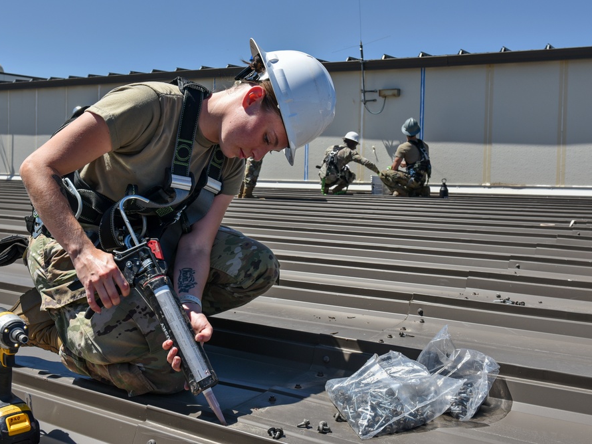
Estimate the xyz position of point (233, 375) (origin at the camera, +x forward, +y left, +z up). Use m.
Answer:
(2.32, 0.24, -0.60)

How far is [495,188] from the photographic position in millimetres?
11916

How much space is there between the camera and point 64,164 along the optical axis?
191 cm

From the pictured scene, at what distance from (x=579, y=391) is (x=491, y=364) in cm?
29

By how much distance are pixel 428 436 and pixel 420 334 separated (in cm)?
88

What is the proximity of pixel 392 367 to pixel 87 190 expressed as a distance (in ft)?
4.08

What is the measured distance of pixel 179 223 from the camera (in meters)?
2.37

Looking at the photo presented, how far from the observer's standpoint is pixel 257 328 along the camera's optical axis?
2651 millimetres

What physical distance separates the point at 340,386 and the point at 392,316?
1026 millimetres

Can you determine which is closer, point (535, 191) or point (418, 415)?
point (418, 415)

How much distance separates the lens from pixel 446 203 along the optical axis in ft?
25.1

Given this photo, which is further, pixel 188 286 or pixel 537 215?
pixel 537 215

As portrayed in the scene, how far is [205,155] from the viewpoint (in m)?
2.31

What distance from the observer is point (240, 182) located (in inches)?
99.1

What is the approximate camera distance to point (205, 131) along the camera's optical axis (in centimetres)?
220

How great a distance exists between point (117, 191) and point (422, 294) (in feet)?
5.65

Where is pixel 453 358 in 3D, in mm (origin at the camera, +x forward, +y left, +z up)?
(2169, -568, -492)

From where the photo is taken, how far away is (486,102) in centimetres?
1185

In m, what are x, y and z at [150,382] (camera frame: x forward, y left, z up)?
(2.05, 0.50, -0.55)

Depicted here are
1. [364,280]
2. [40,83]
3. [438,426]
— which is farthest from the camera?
[40,83]

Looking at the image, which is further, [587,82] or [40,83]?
[40,83]

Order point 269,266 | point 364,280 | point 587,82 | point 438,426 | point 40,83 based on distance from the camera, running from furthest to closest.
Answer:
point 40,83 > point 587,82 > point 364,280 > point 269,266 > point 438,426

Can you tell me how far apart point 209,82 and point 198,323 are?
509 inches
